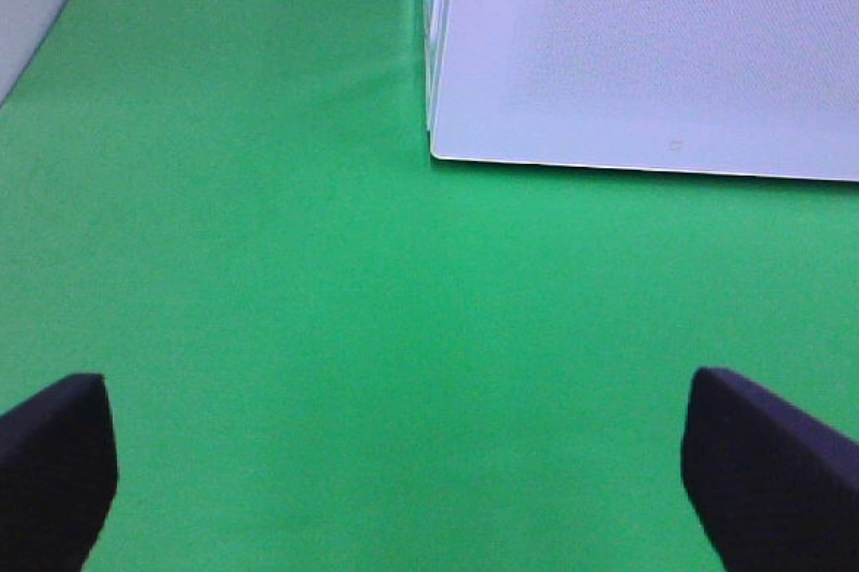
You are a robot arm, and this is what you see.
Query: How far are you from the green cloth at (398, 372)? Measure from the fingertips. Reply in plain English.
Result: The gap is 0.299 metres.
